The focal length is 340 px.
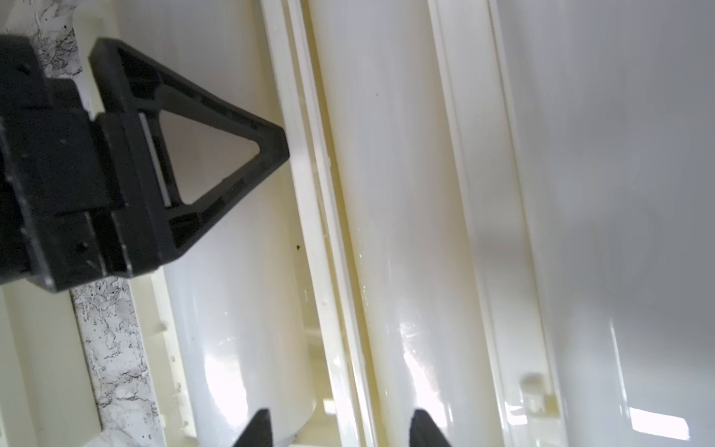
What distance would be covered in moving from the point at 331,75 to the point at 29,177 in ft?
0.390

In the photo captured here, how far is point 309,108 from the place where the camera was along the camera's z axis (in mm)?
155

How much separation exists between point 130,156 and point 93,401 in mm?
356

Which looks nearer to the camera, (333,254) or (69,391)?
(333,254)

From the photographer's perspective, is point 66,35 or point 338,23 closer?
point 338,23

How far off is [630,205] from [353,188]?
0.113 m

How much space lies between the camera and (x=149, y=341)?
0.908 feet

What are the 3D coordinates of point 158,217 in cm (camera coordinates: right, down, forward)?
(-6.9, -0.2, 11.6)

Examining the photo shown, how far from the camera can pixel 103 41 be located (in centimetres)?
11.7

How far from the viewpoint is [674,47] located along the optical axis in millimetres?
134

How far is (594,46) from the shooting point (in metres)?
0.140

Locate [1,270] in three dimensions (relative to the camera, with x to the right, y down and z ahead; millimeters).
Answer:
(-107, 13, 97)

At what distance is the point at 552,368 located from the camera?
4.85 inches

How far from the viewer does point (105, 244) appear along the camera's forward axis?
0.374 ft

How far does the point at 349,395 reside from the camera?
6.52 inches

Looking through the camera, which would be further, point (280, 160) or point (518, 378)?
point (280, 160)

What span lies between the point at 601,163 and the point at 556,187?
18 millimetres
